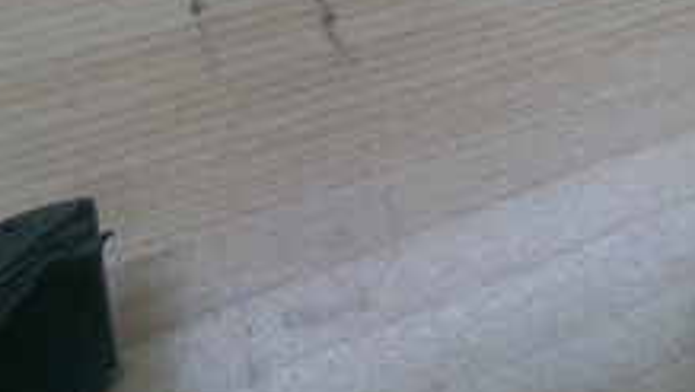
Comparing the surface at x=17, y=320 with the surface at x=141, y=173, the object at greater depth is the surface at x=141, y=173.
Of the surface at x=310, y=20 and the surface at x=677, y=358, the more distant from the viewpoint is the surface at x=310, y=20.
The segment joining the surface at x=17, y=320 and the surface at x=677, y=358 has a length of 0.08 m.
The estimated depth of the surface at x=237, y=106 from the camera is 0.11 m.
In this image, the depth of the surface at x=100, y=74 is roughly 0.12 m.
